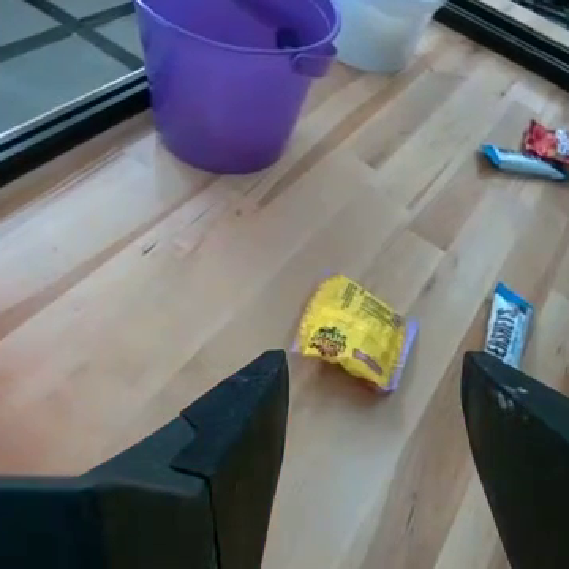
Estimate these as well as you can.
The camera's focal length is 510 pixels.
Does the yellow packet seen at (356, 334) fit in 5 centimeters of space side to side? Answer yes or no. No.
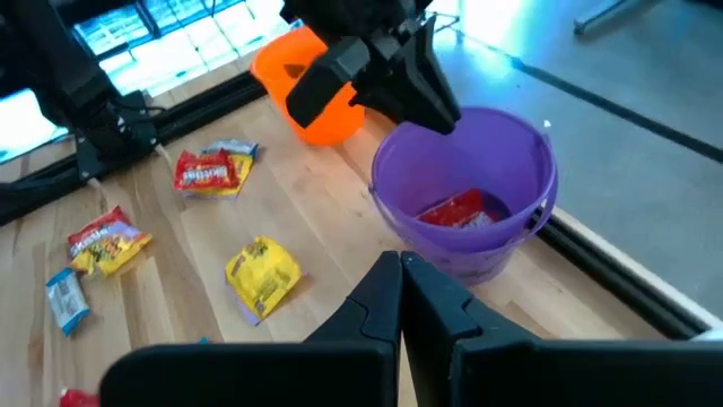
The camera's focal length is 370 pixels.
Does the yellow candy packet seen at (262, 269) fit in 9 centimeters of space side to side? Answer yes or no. Yes.
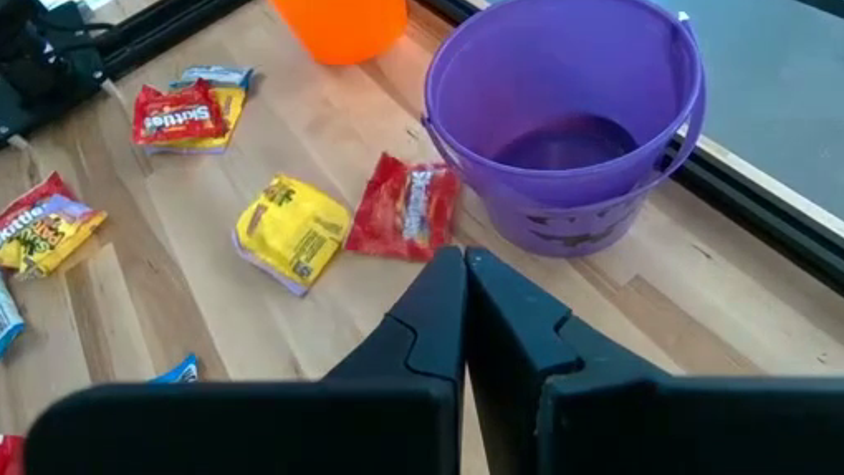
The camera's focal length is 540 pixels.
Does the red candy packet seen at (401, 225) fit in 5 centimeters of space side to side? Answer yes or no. No.
